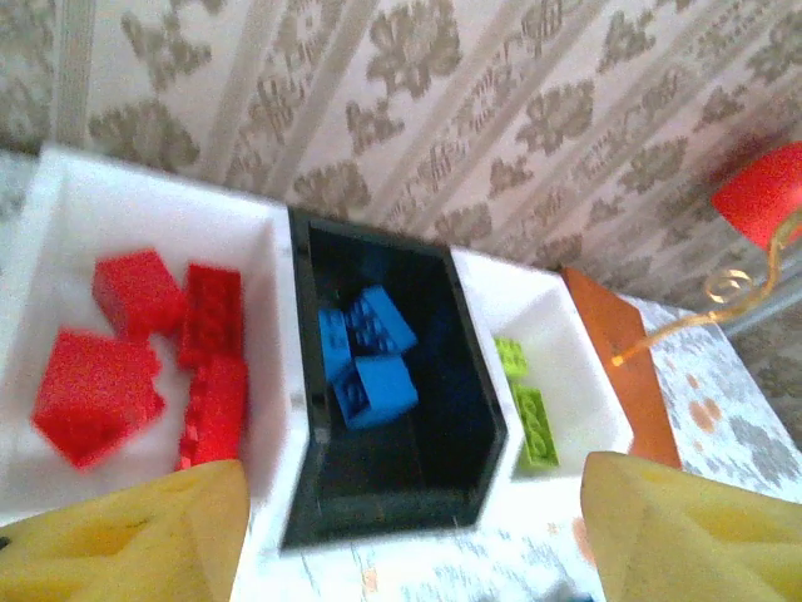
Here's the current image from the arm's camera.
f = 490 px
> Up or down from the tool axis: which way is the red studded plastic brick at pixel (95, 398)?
It's down in the gripper's frame.
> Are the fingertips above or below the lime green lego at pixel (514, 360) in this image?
In the image, the fingertips are below the lime green lego at pixel (514, 360).
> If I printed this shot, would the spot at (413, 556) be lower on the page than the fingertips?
Yes.
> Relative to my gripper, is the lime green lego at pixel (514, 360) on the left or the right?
Looks like right.
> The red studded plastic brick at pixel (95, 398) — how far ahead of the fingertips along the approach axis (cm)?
9.4 cm more.
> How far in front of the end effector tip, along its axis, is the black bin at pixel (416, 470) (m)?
Roughly 0.172 m ahead of the tips.
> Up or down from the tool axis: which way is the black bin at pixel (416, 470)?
It's down.
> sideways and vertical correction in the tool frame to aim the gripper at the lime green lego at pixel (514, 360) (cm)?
It's 8.8 cm right and 15.0 cm down.
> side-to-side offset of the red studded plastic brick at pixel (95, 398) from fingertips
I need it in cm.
Just about 13.1 cm left.
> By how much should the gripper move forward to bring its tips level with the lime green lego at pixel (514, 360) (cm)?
Estimated 27.6 cm.
